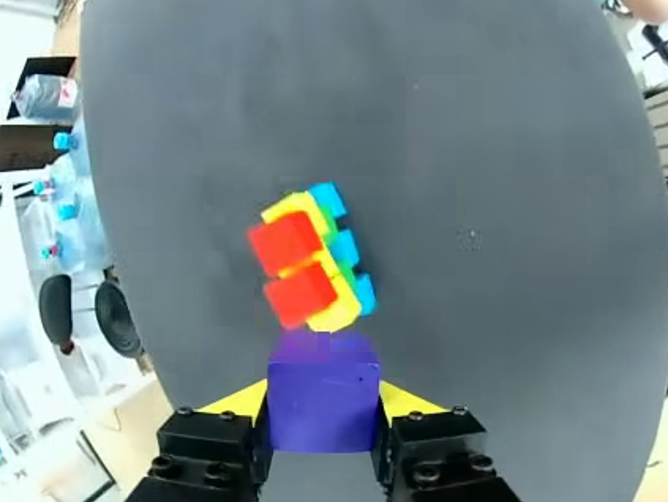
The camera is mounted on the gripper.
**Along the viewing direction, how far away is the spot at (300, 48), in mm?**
Somewhere near 283 mm.

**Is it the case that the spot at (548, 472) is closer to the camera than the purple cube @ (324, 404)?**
no

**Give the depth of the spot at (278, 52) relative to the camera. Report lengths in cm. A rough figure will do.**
It's 29 cm away.

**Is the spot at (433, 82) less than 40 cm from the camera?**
yes

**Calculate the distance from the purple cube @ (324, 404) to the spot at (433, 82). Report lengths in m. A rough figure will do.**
Straight line: 0.27 m.

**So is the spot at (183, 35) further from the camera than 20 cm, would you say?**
yes

